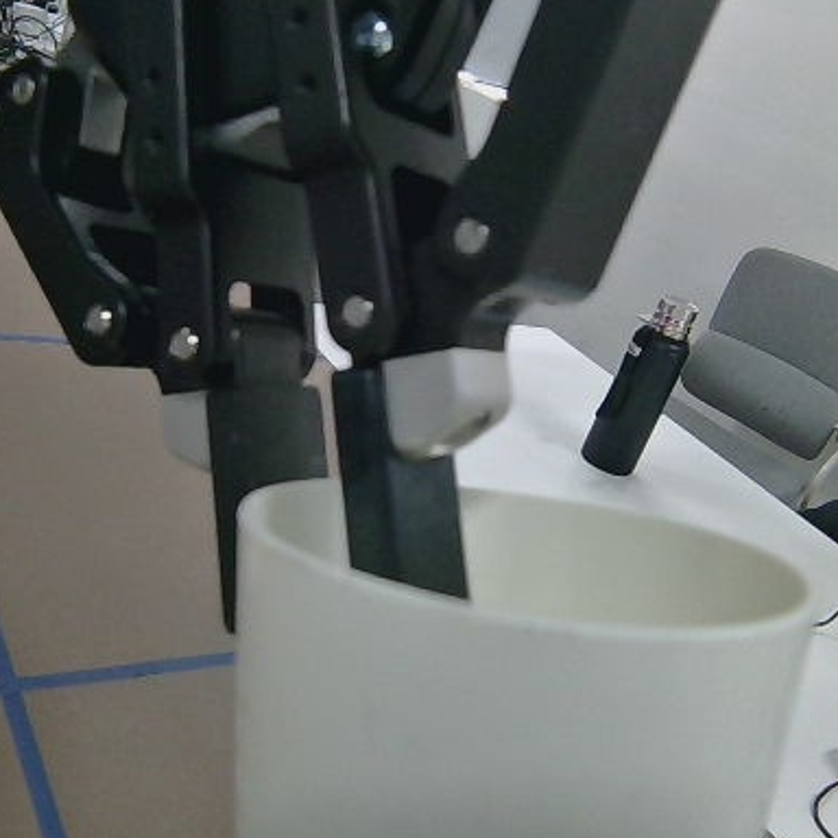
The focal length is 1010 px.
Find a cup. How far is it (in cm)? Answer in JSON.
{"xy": [551, 743], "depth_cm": 11.7}
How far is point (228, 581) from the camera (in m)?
0.17
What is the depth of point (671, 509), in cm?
123.7
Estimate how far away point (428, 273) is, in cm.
14.5
